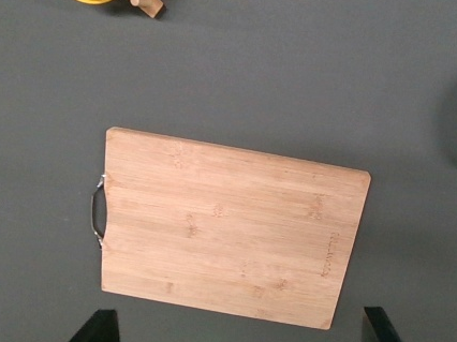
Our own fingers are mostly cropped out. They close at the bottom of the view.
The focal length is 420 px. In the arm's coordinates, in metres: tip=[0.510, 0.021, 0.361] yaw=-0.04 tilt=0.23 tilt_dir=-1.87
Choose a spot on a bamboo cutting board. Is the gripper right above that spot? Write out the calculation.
Bamboo cutting board: pixel (232, 238)
Going straight down, the gripper lands at: (277, 137)
Gap right in the picture ≈ -0.061 m
Gap up in the picture ≈ -0.135 m
Picture right, in the arm's axes = (cos(yaw), sin(yaw)) = (cos(-0.04), sin(-0.04)) = (0.999, -0.040)
Picture up, in the arm's axes = (-sin(yaw), cos(yaw)) = (0.040, 0.999)
Move = gap right · picture right + gap up · picture up = -0.061 · (0.999, -0.040) + (-0.135) · (0.040, 0.999) = (-0.066, -0.132) m
New position = tip + move = (0.510, 0.021) + (-0.066, -0.132) = (0.444, -0.111) m
Length of the move = √((-0.066)² + (-0.132)²) = 0.148 m
Lined up (within 0.02 m)? 0.148 ≥ 0.02, so no
